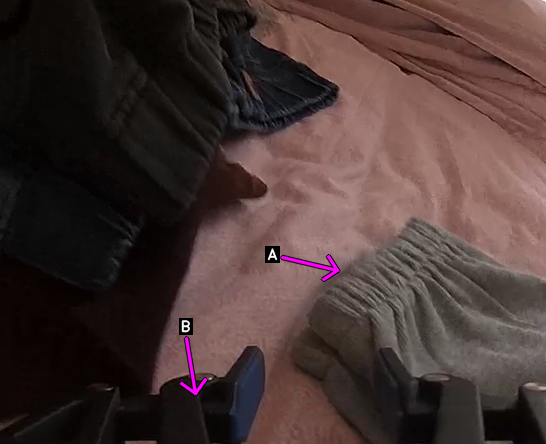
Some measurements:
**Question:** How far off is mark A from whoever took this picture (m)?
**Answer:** 0.255

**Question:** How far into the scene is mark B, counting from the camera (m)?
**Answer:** 0.093

